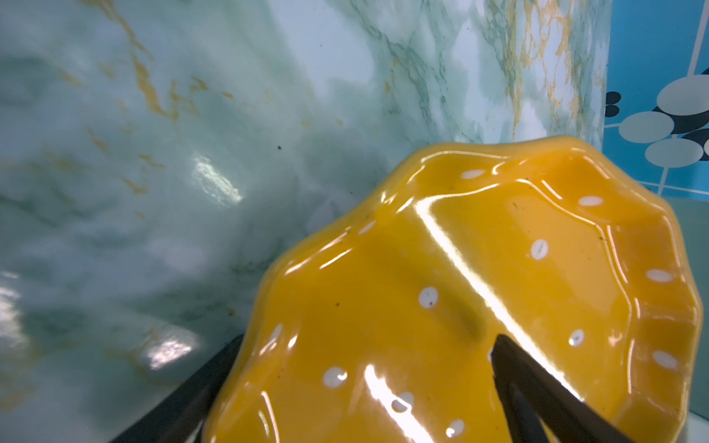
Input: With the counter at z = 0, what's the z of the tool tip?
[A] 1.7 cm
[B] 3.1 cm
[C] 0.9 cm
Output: B
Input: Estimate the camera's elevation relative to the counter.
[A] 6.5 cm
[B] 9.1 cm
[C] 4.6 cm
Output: B
